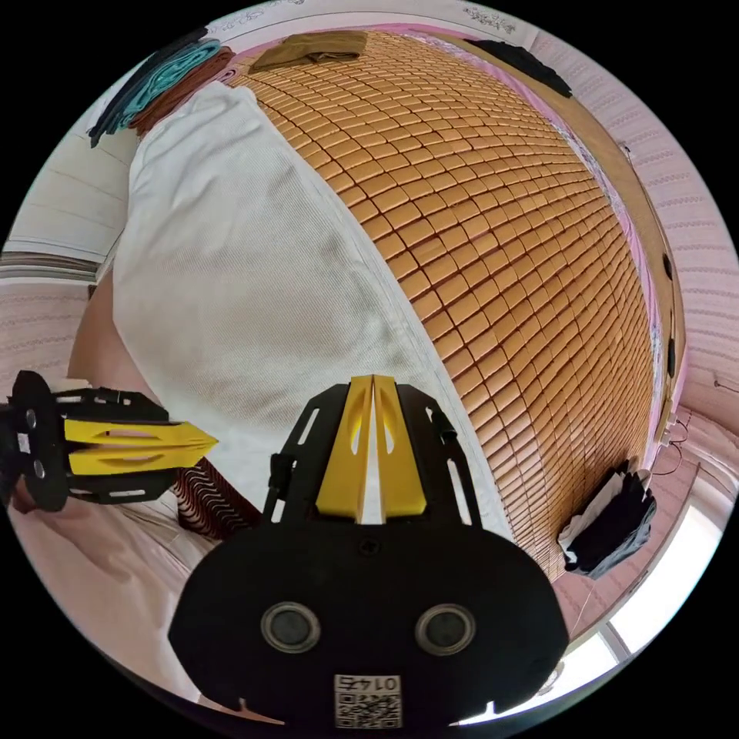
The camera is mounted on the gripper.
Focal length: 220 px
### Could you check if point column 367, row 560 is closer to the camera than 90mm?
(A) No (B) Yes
B

